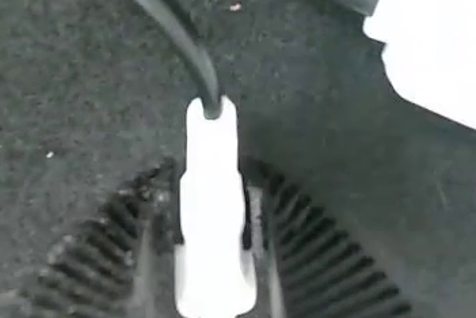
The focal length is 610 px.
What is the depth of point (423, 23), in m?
0.11
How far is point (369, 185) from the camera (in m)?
0.14
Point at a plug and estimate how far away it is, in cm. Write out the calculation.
Position in the image: (213, 212)
Opposite edges: (179, 216), (246, 216)
Size in pixels = 246 - 179 = 67 px
Real size ≈ 1.3 cm
Distance = focal length · real size / size in pixels = 610 · 1.3 / 67 = 11.8 cm
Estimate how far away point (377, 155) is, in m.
0.14
